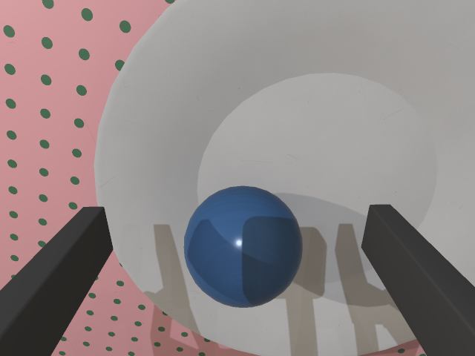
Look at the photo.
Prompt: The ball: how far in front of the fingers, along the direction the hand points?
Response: Projected onto the approach axis, the distance from the fingertips to the ball comes to 0.6 cm.

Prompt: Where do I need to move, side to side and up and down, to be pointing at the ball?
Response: Lining up the fingers on the ball means moving them 0.2 cm right and 1.3 cm down.

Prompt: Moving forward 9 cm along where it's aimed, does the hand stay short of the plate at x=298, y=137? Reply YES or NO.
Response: NO

